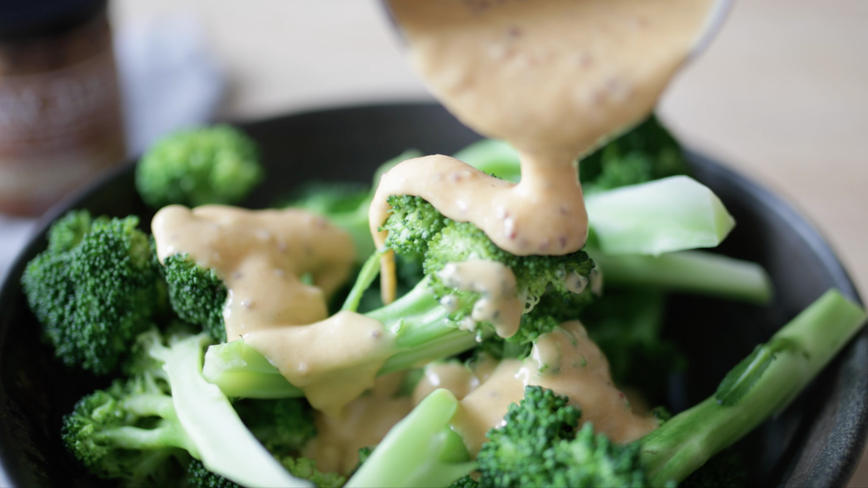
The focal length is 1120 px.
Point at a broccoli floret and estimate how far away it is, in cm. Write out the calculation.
Location: (479, 247)
Endpoints: (387, 220), (576, 304)
Size in the image = √((576 − 387)² + (304 − 220)²) = 207 px
Physical size ≈ 5.0 cm
Distance from the camera = focal length × physical size ÷ size in the image = 1120 × 5.0 ÷ 207 = 27.1 cm
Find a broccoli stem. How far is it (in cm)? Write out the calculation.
Location: (396, 317)
Endpoints: (208, 379), (474, 335)
Size in the image = √((474 − 208)² + (379 − 335)²) = 270 px
Physical size ≈ 7.1 cm
Distance from the camera = focal length × physical size ÷ size in the image = 1120 × 7.1 ÷ 270 = 29.5 cm
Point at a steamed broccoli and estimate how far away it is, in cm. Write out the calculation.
Location: (420, 305)
Endpoints: (208, 378), (583, 253)
Size in the image = √((583 − 208)² + (378 − 253)²) = 395 px
Physical size ≈ 10.0 cm
Distance from the camera = focal length × physical size ÷ size in the image = 1120 × 10.0 ÷ 395 = 28.4 cm
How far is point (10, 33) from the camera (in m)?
0.38
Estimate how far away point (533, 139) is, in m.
0.25
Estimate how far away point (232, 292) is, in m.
0.30
